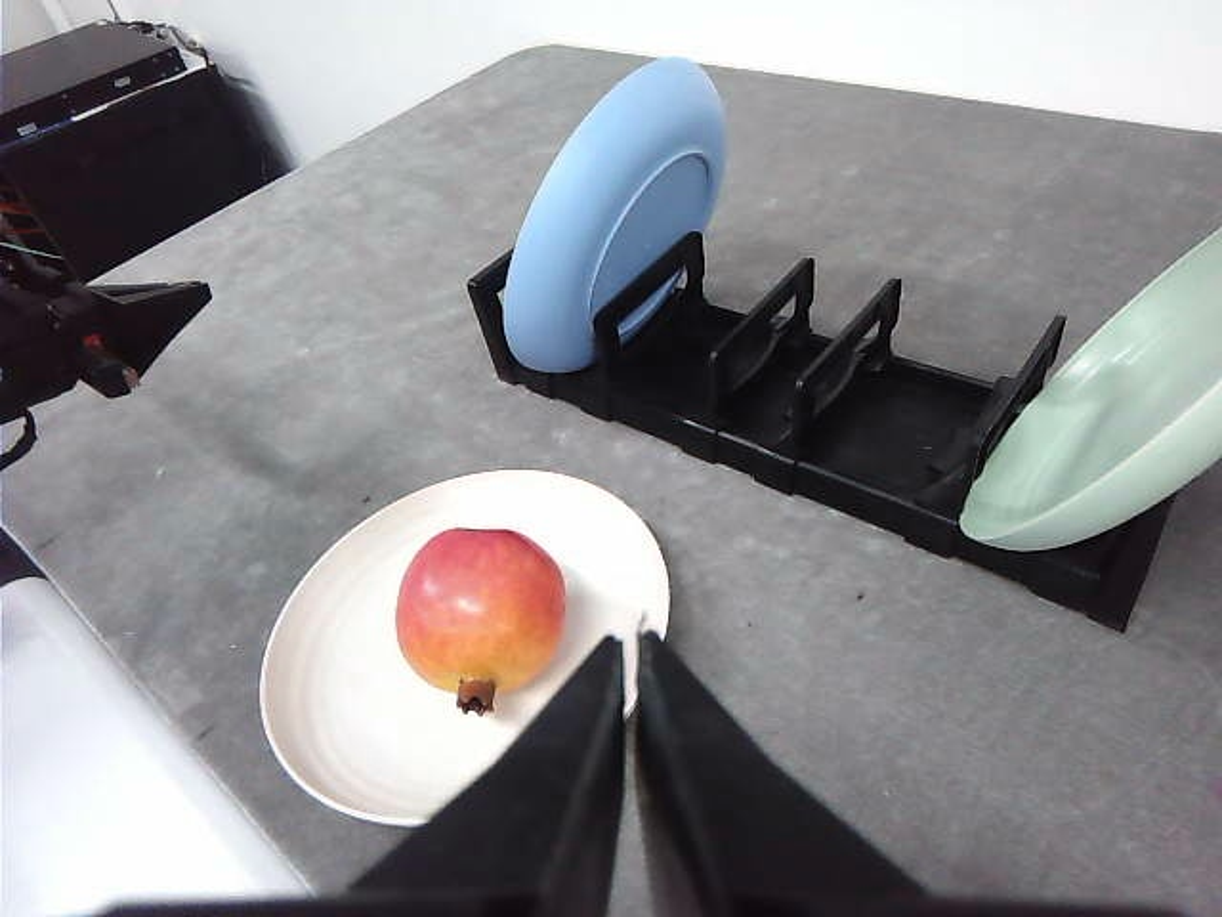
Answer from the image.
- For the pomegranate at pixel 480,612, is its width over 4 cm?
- Yes.
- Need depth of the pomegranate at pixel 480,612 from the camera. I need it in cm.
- The pomegranate at pixel 480,612 sits 38.3 cm from the camera.
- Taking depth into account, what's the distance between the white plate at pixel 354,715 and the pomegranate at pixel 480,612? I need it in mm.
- The distance separating the white plate at pixel 354,715 and the pomegranate at pixel 480,612 is roughly 91 mm.
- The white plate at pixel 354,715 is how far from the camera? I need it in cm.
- From the lens, the white plate at pixel 354,715 is about 41.4 cm away.
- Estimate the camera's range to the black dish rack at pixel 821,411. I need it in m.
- The distance between the lens and the black dish rack at pixel 821,411 is 0.490 m.
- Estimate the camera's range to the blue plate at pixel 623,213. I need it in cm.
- The blue plate at pixel 623,213 sits 45.7 cm from the camera.
